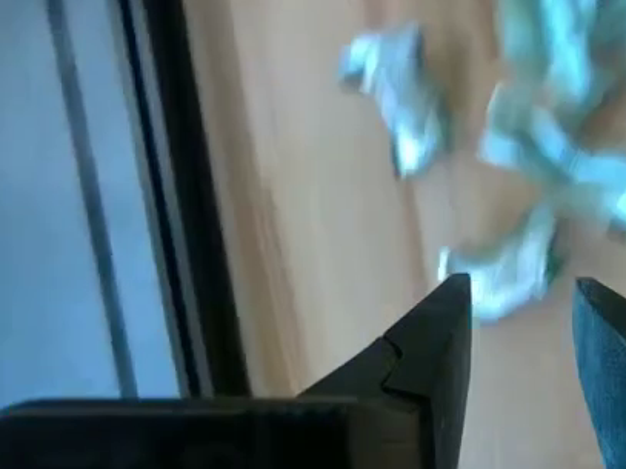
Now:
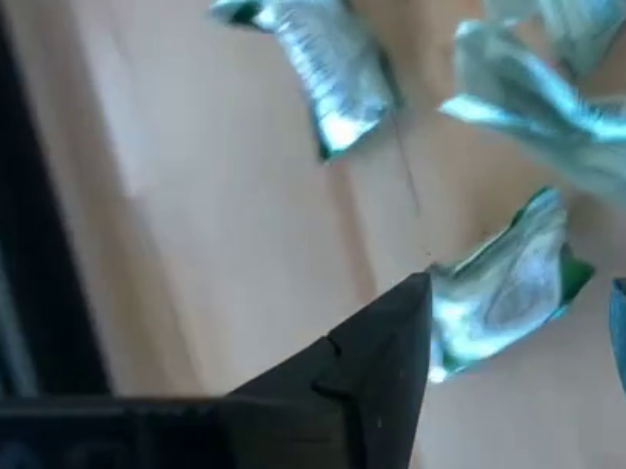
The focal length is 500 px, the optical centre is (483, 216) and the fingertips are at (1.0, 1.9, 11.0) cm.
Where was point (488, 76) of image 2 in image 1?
[508, 129]
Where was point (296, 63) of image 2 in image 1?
[384, 109]
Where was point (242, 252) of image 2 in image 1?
[335, 231]
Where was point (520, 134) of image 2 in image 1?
[527, 168]
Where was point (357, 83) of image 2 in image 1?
[423, 127]
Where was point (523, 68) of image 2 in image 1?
[531, 126]
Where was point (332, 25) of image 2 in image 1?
[410, 86]
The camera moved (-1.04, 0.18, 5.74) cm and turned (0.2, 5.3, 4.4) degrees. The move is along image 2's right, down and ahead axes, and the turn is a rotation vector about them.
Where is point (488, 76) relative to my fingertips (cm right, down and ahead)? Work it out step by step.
Match in image 1: (508, 129)
Lens distortion: small
Without the rotation = (508, 129) rotated by (-0.2, -5.3, -4.4) degrees = (455, 131)
Shift in y = 131 - 76 = 55 px
Pixels from centre = 131 - 216 = -85 px
Depth = (focal length * move down - pixels from centre * move ahead) / shift = (500 * 0.18 - (-85) * 5.74) / 55 = (90 - (-487.9)) / 55 = 577.9 / 55 = 10.5 cm
Right of the camera = (x - centre x) * depth / focal length = (488 - 483) * 10.5 / 500 = 0.1 cm
Down from the camera = (y - centre y) * depth / focal length = (76 - 216) * 10.5 / 500 = -2.9 cm
Offset = (right, down, depth) - fingertips = (0.1, -2.9, 10.5) - (1.0, 1.9, 11.0) = (-0.9, -4.8, -0.5) cm
Between the fingers? no
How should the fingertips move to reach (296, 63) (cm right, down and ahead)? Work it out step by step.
Match in image 1: (384, 109)
Lens distortion: small
Without the rotation = (384, 109) rotated by (-0.2, -5.3, -4.4) degrees = (327, 118)
Shift in y = 118 - 63 = 55 px
Pixels from centre = 118 - 216 = -98 px
Depth = (focal length * move down - pixels from centre * move ahead) / shift = (500 * 0.18 - (-98) * 5.74) / 55 = (90 - (-562.52)) / 55 = 652.52 / 55 = 11.9 cm
Right of the camera = (x - centre x) * depth / focal length = (296 - 483) * 11.9 / 500 = -4.5 cm
Down from the camera = (y - centre y) * depth / focal length = (63 - 216) * 11.9 / 500 = -3.6 cm
Offset = (right, down, depth) - fingertips = (-4.5, -3.6, 11.9) - (1.0, 1.9, 11.0) = (-5.5, -5.5, 0.9) cm
Between the fingers? no
